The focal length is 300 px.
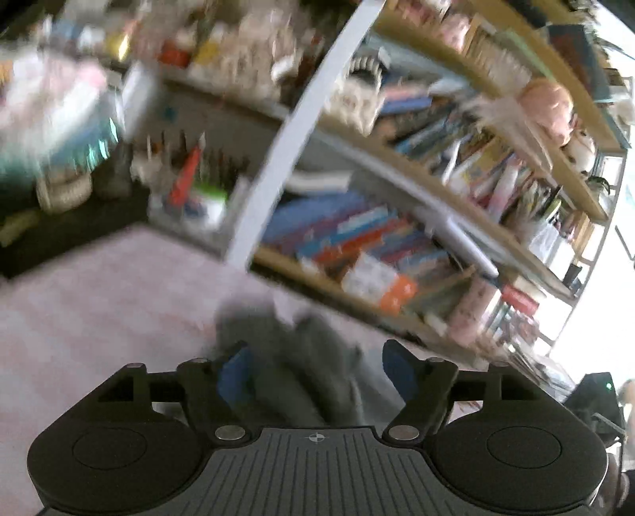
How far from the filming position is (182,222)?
575mm

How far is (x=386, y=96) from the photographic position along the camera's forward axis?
1.751ft

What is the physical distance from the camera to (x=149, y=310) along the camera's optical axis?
0.977 feet

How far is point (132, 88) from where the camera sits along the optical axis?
1.603 ft

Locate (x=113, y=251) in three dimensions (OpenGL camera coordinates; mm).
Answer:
(-300, 35, -360)

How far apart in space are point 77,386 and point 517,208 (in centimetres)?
92.9

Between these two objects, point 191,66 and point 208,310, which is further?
point 191,66

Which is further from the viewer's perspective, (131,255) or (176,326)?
(131,255)

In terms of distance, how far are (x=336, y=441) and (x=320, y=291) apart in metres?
0.632

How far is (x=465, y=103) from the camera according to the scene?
543mm

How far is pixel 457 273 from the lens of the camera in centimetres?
69.5

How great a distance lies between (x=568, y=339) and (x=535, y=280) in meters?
0.253

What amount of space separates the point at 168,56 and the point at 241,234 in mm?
433

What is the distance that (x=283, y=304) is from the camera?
1.654ft

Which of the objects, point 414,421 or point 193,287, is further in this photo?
point 193,287

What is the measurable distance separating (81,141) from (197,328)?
0.317m

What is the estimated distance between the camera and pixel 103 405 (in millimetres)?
59

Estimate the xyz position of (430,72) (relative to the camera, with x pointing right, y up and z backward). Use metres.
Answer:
(0.236, 0.428, -0.489)

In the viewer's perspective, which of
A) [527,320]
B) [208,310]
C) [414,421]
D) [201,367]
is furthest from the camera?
[527,320]

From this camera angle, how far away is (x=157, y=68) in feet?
1.507

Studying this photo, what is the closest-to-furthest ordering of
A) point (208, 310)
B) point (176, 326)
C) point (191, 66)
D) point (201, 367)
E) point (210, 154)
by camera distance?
point (201, 367) → point (176, 326) → point (208, 310) → point (191, 66) → point (210, 154)

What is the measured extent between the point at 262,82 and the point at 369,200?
0.334 metres

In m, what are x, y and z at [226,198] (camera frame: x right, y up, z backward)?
(-0.191, 0.159, -0.587)
